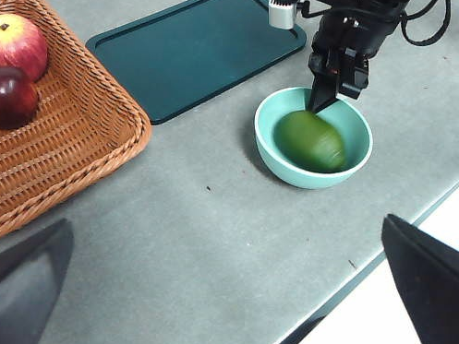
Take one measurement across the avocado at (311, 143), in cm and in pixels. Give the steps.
Real size: about 7.9 cm
Edge pixels: (277, 124), (344, 161)
Size in the image = sqrt((344 - 277)^2 + (161 - 124)^2) = 77 px
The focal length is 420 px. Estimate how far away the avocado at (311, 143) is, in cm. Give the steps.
Depth = focal length * real size / size in the image = 420 * 7.9 / 77 = 43.1 cm
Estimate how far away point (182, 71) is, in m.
0.53
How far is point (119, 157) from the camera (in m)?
0.38
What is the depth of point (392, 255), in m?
0.12
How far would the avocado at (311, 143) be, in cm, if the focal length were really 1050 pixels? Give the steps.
Depth = focal length * real size / size in the image = 1050 * 7.9 / 77 = 107.7 cm
